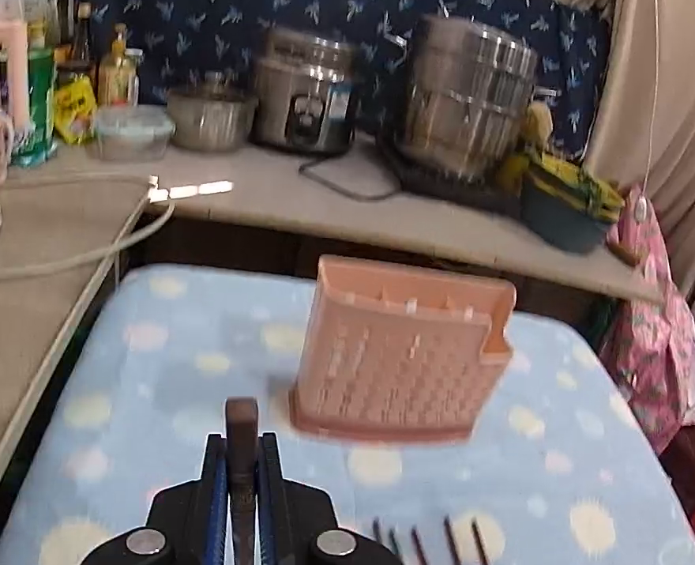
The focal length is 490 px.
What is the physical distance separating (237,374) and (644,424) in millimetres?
1097

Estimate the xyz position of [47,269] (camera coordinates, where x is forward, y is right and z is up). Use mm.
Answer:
(426, -301, 17)

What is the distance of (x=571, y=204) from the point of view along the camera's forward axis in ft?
2.94

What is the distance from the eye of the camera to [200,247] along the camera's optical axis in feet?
2.66

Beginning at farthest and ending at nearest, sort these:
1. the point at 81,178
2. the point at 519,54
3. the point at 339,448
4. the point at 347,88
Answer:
1. the point at 347,88
2. the point at 519,54
3. the point at 81,178
4. the point at 339,448

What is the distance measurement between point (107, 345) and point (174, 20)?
986 mm

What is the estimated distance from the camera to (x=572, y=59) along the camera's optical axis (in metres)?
1.15

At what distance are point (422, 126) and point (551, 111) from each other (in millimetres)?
524

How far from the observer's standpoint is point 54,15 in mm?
915

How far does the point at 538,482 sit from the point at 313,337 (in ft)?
0.90

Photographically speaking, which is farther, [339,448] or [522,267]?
[522,267]

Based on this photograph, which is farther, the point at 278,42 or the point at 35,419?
the point at 278,42

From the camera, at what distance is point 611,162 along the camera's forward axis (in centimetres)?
123.2

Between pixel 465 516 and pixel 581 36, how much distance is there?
131.8 cm

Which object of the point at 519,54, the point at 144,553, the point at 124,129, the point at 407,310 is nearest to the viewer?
the point at 144,553

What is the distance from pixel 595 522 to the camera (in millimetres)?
403

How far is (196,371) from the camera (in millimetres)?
458

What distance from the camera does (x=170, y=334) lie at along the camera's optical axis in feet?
1.62

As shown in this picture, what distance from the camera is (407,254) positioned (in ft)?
2.77

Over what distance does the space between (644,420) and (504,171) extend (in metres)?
0.72

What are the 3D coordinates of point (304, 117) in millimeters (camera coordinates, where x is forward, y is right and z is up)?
(953, -77, 338)

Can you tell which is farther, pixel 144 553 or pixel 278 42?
pixel 278 42

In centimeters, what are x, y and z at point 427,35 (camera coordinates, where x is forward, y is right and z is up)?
(89.0, 18.3, 49.5)
